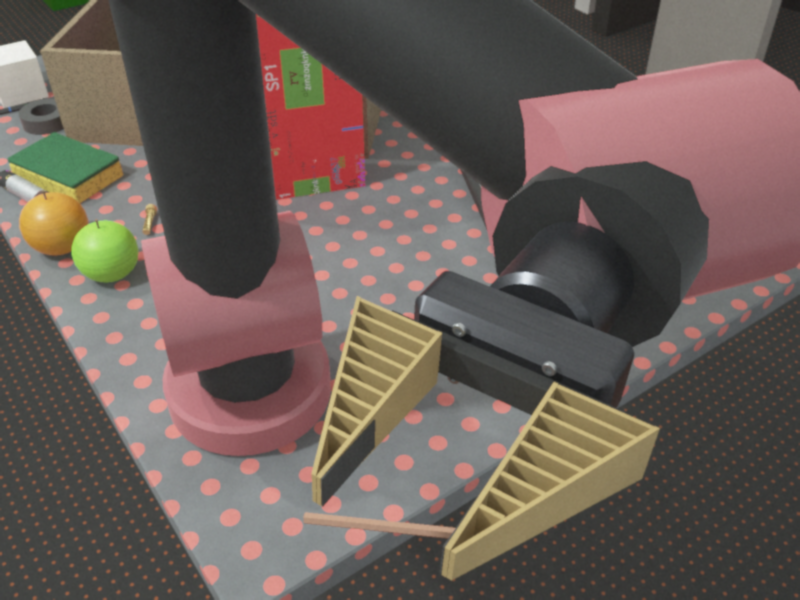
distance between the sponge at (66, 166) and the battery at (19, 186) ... 5.5 cm
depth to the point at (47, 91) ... 113.7 cm
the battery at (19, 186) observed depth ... 92.7 cm
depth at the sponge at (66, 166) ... 94.4 cm
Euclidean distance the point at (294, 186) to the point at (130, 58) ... 46.6 cm
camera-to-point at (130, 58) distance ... 46.9 cm
